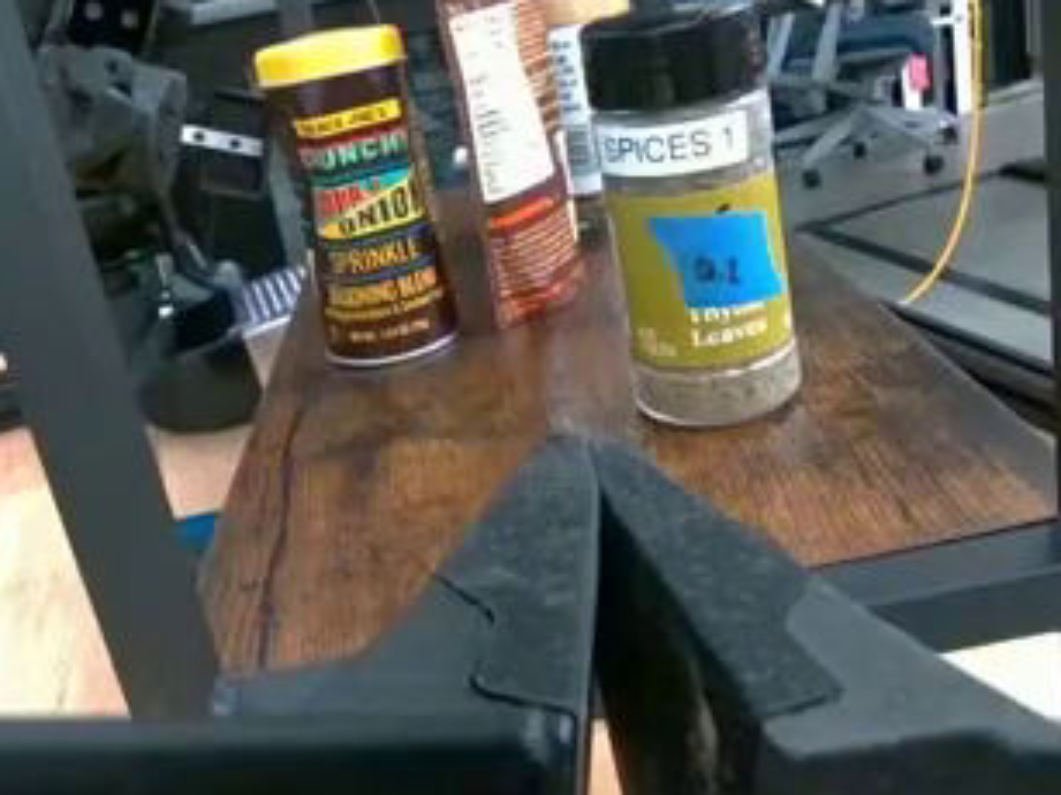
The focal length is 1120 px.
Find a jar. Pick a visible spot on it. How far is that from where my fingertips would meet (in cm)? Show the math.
Where the fingertips would meet: pixel (594, 483), depth ≈ 10.9 cm
Jar: pixel (675, 60), depth ≈ 24.9 cm
Forward = object depth - fingertip depth = 24.9 - 10.9 = 14.0 cm
Right of the fingertips ≈ 3.2 cm
Down from the fingertips ≈ -7.0 cm
Total distance = √(forward² + right² + down²) = √(14.0² + 3.2² + (-7.0)²) = 16.0 cm
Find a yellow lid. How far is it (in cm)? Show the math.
Pixel: (343, 50)
Edges: (258, 69), (399, 39)
Apparent size = √((399 - 258)² + (69 - 39)²) = 144 px
Real size ≈ 4.5 cm
Distance = focal length · real size / apparent size = 1120 · 4.5 / 144 = 35.0 cm
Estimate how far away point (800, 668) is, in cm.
6.2
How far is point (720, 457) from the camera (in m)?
0.26
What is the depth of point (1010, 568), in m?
0.20
